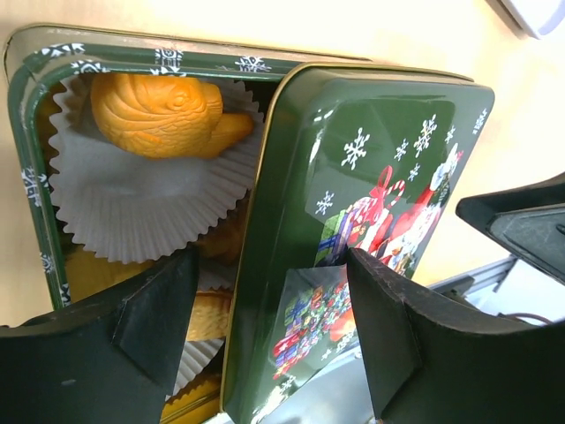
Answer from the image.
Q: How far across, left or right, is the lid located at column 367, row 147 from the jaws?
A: Roughly 3.4 cm right for the lid located at column 367, row 147.
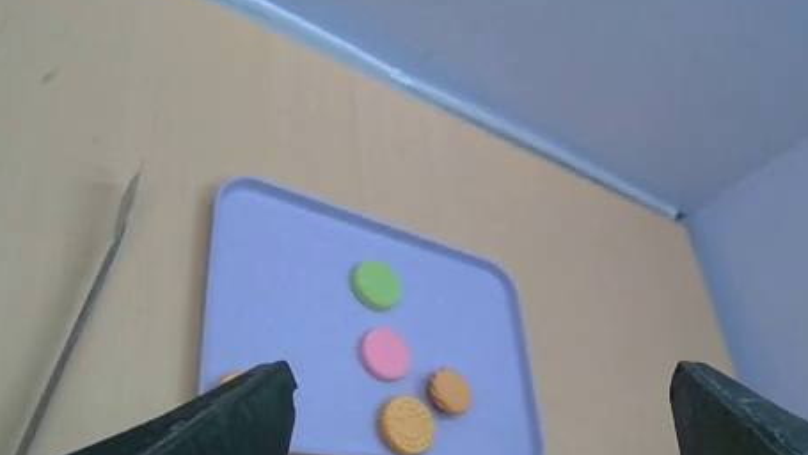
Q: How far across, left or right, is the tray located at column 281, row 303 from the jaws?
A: Roughly 16.5 cm left for the tray located at column 281, row 303.
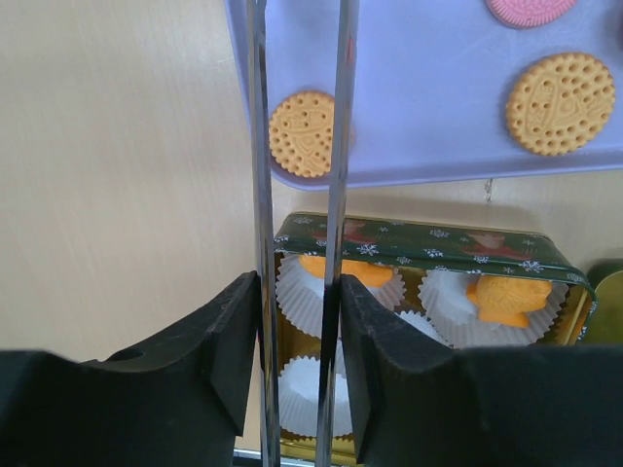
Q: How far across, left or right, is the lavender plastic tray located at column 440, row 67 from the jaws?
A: Roughly 7.2 cm right for the lavender plastic tray located at column 440, row 67.
